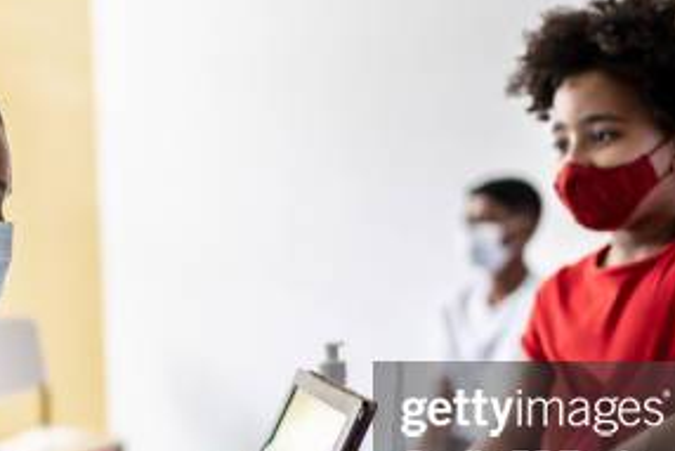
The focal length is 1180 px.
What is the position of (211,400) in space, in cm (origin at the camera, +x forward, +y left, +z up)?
(386, 42, -57)

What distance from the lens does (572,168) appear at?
6.16 ft

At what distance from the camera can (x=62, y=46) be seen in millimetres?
4333

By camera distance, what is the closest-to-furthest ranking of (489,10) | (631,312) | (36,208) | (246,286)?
(631,312), (489,10), (246,286), (36,208)

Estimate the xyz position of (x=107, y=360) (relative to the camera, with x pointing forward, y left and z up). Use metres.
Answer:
(4.24, 0.83, -0.49)

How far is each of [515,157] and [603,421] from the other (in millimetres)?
1439

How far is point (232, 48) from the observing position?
378 cm

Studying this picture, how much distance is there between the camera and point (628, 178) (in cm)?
183

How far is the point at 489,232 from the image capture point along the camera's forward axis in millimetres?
3036

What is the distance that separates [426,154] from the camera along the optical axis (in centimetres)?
330

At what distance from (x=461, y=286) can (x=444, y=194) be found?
25 centimetres

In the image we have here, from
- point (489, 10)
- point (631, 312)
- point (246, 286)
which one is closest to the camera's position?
point (631, 312)

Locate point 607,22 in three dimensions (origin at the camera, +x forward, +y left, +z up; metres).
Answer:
(1.93, -0.43, 0.32)

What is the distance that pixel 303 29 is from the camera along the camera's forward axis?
11.8 feet

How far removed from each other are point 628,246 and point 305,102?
186 cm

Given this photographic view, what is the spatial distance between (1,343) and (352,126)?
146cm

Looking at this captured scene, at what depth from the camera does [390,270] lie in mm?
3382

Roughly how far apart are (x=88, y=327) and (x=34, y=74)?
979mm

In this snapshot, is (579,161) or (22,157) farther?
(22,157)

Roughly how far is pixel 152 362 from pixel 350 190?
3.46 ft

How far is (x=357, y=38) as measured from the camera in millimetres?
3461

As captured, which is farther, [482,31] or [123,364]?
[123,364]

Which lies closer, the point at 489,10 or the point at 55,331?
the point at 489,10
